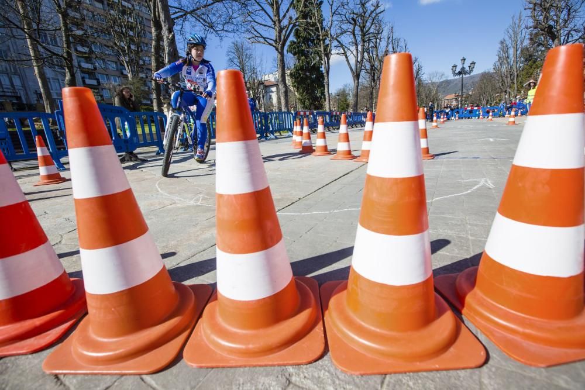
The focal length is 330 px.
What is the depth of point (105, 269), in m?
1.051
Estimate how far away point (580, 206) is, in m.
1.003
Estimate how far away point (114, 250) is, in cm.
105.2
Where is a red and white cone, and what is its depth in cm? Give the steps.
Position in the image: (47, 165)
Edge pixels: (37, 135), (52, 183)
Size in the image = sqrt((52 - 37)**2 + (183 - 135)**2) = 50 px
Physical size ~ 50.3 cm
Distance = focal length * physical size / size in the image = 330 * 50.3 / 50 = 332.0 cm
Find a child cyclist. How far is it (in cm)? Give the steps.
Position in the image: (195, 83)
Edge pixels: (189, 37), (202, 160)
Size in the image = sqrt((202 - 189)**2 + (160 - 37)**2) = 124 px
Physical size ~ 119.7 cm
Distance = focal length * physical size / size in the image = 330 * 119.7 / 124 = 318.6 cm
